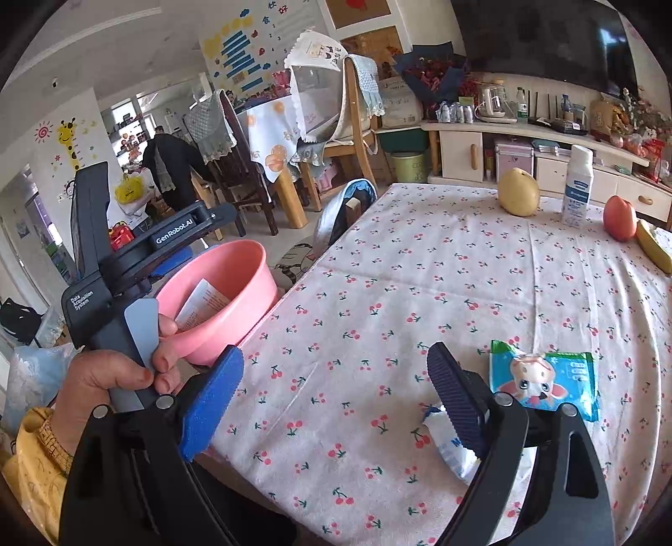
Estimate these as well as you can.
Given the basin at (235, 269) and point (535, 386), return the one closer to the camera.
point (535, 386)
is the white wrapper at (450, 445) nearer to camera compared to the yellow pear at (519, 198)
yes
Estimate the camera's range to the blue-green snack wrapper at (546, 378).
5.7 inches
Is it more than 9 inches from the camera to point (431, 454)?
no
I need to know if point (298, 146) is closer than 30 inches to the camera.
no
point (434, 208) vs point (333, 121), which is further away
point (333, 121)
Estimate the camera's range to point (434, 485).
5.2 inches
